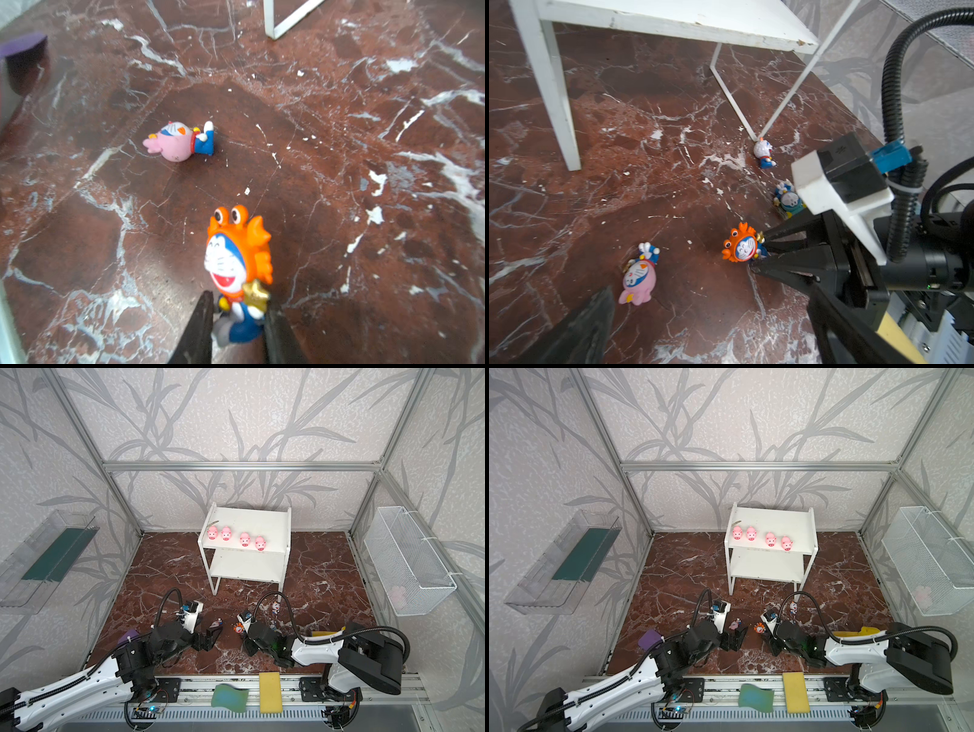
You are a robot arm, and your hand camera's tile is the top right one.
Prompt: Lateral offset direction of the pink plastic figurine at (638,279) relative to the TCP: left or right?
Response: Should be left.

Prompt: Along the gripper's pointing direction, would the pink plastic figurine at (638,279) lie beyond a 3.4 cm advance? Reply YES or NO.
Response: YES

